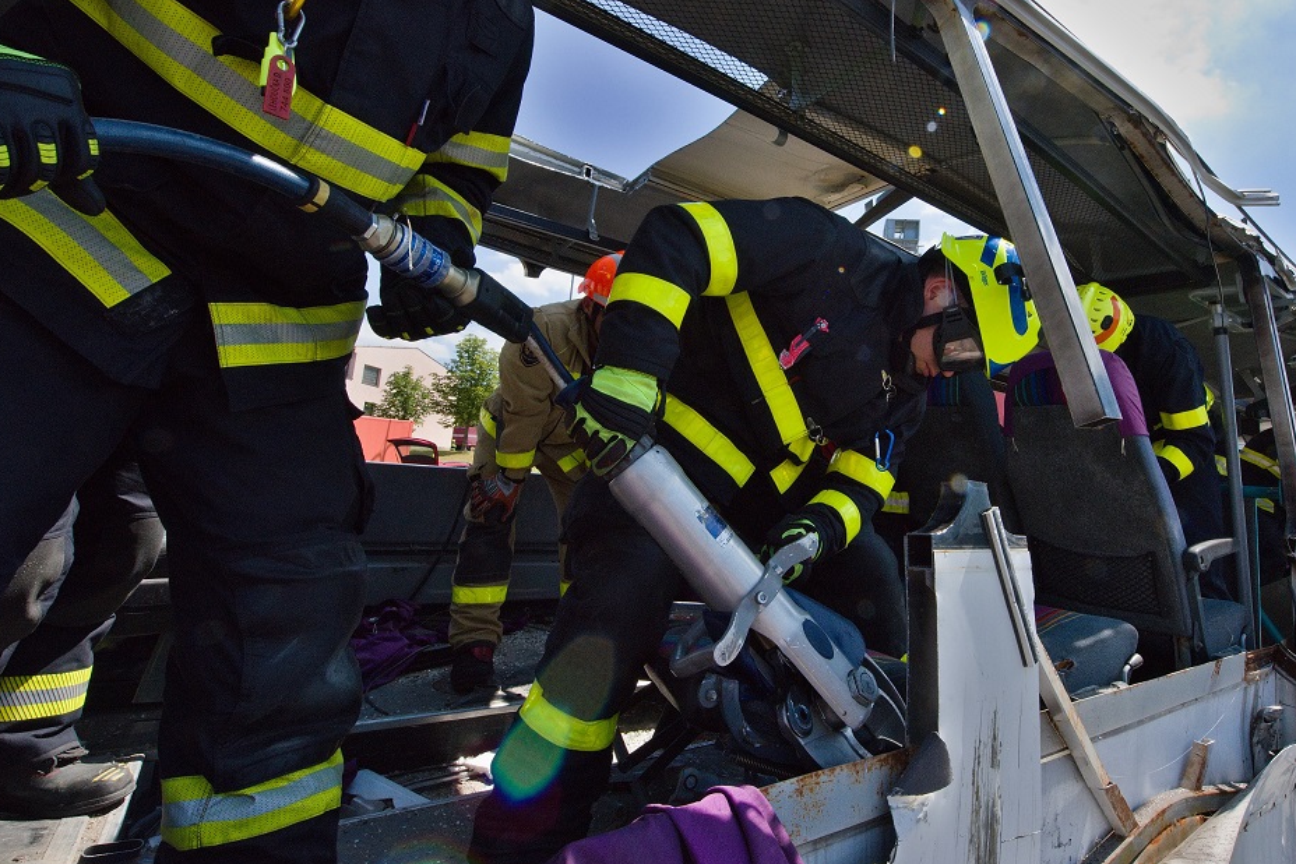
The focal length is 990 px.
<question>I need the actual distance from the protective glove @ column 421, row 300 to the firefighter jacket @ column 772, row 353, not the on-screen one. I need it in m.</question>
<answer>They're about 0.67 metres apart.</answer>
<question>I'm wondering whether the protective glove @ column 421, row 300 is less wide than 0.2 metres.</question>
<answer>yes</answer>
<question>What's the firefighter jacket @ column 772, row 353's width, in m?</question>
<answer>I'd say 0.57 metres.</answer>
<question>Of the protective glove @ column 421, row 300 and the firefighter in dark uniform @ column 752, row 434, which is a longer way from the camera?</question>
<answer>The firefighter in dark uniform.</answer>
